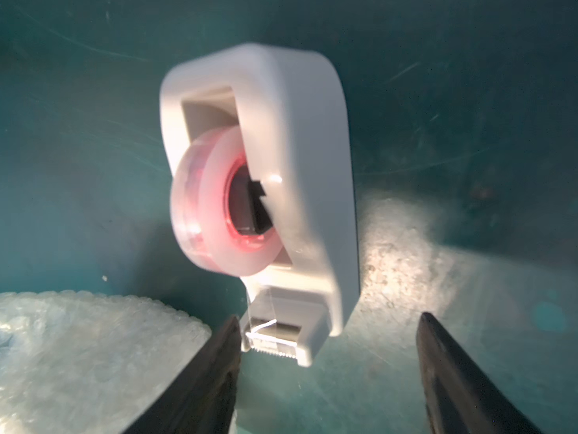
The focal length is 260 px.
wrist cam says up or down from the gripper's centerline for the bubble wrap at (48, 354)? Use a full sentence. In the wrist camera image, pointing straight at the bubble wrap at (48, 354) requires the gripper to move down.
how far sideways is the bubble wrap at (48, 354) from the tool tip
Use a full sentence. The lateral offset of the bubble wrap at (48, 354) from the gripper fingertips is 15.8cm left.
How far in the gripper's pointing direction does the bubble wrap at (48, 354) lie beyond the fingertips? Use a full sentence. Projected onto the approach axis, the distance from the fingertips to the bubble wrap at (48, 354) comes to 3.3cm.
